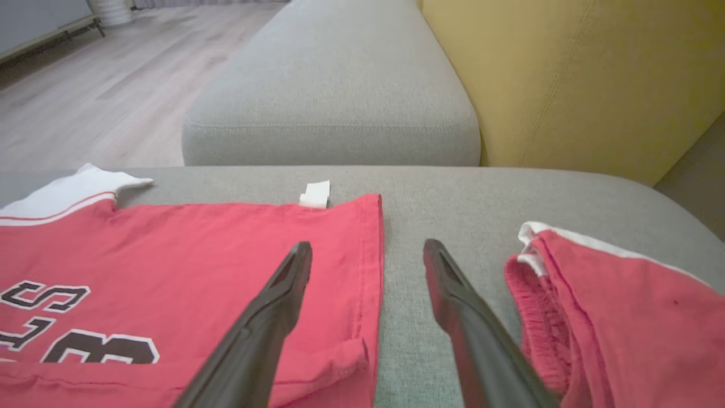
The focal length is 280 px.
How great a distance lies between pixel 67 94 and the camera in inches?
56.07

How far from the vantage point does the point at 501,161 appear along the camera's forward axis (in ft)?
1.641

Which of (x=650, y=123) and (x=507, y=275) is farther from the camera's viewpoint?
(x=650, y=123)

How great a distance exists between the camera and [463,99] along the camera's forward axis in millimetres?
528

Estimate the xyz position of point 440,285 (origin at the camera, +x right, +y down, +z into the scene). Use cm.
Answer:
(2.4, 1.8, 8.6)

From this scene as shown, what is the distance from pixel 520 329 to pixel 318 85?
50.1 cm

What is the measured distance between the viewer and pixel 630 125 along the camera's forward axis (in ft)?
1.295

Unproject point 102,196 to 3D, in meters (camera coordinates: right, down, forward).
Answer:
(-0.253, -0.029, 0.263)

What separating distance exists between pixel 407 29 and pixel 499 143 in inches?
19.77

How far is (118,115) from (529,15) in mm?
1602

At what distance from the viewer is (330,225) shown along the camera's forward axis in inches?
9.68

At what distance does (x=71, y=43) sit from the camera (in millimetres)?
2138

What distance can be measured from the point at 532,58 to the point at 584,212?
25.6cm

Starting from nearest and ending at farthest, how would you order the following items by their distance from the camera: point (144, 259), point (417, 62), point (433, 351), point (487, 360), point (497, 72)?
1. point (487, 360)
2. point (433, 351)
3. point (144, 259)
4. point (497, 72)
5. point (417, 62)

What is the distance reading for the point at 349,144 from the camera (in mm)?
477

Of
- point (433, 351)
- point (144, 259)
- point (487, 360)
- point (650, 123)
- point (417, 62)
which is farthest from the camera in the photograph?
point (417, 62)

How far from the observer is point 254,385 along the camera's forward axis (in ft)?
0.200

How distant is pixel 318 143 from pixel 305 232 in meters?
0.278

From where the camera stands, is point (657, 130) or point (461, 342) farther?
point (657, 130)

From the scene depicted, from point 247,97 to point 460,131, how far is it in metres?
0.386

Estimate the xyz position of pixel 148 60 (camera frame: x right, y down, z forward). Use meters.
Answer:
(-1.362, -1.057, 1.717)

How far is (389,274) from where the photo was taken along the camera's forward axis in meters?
0.216
